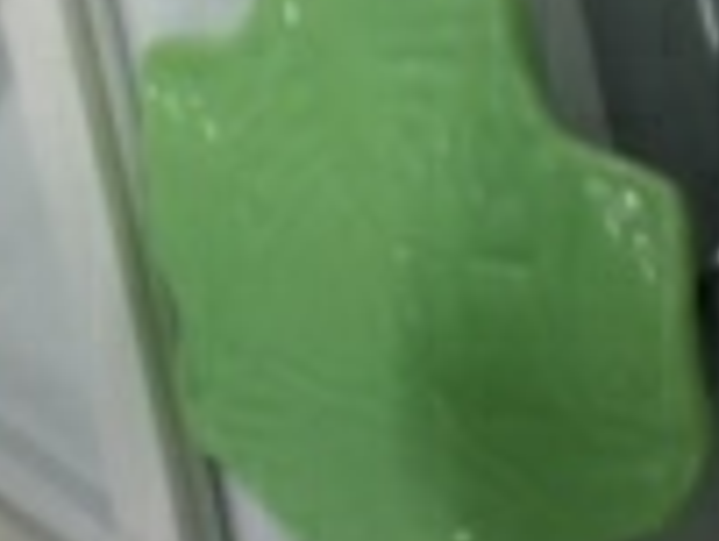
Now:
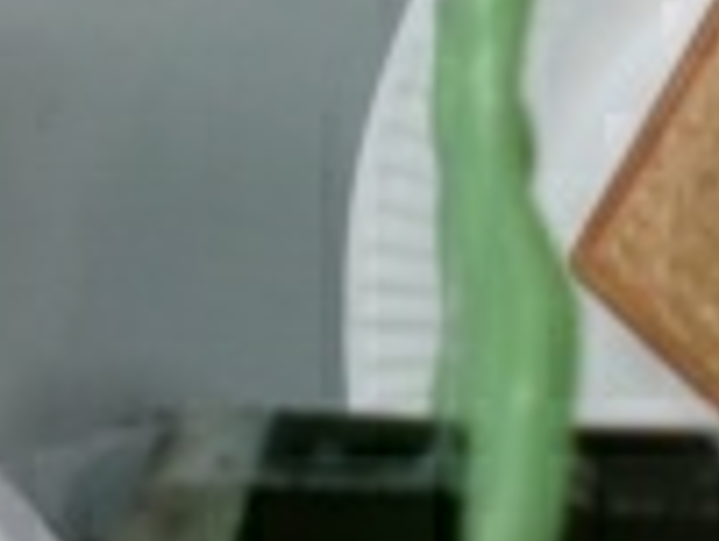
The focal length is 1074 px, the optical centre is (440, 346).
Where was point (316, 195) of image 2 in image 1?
out of view
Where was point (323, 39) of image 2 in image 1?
out of view
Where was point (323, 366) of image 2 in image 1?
out of view
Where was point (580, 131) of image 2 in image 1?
out of view
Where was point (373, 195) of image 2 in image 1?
out of view
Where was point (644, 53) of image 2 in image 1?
out of view
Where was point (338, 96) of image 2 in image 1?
out of view
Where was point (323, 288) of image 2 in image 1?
out of view
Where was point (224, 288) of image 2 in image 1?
out of view
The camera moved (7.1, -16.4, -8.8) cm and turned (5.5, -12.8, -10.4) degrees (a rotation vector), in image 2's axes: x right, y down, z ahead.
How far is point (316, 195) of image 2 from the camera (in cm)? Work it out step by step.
Same point in image 1: out of view, so can't triangulate
Depth ≈ 29.2 cm
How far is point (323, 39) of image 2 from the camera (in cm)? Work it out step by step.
Same point in image 1: out of view, so can't triangulate
Depth ≈ 28.4 cm
